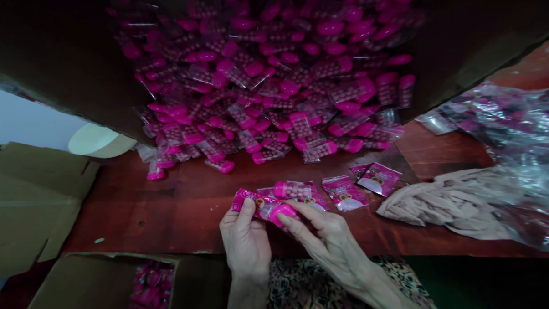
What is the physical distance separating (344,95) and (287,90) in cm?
10.4

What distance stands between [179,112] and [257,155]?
7.66 inches

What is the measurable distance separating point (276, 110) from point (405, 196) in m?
0.34

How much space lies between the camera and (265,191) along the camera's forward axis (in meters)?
0.30

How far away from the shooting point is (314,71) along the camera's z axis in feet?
0.94

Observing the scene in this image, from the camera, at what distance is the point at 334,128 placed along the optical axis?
13.01 inches

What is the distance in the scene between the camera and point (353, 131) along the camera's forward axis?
32.7cm

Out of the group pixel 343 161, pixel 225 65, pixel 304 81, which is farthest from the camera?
pixel 343 161

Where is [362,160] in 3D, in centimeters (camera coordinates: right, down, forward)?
(18.0, 1.6, 32.7)

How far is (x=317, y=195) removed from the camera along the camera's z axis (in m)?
0.29

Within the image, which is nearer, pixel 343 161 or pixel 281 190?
pixel 281 190

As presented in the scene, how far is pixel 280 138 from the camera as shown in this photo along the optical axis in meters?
0.32

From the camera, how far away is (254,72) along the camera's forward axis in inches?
11.02

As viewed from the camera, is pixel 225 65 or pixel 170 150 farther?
pixel 170 150

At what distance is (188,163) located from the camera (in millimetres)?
339

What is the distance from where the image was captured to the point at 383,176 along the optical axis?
0.30 m

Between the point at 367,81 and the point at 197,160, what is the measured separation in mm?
406

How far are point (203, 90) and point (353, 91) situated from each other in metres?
0.28

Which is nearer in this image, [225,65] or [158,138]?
[225,65]

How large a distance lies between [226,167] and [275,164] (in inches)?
4.41

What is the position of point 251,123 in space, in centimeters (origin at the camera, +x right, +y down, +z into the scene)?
(-4.9, -8.8, 30.1)

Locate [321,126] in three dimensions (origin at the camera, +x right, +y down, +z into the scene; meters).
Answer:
(0.109, -0.088, 0.356)

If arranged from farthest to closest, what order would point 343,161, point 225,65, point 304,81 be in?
point 343,161
point 304,81
point 225,65
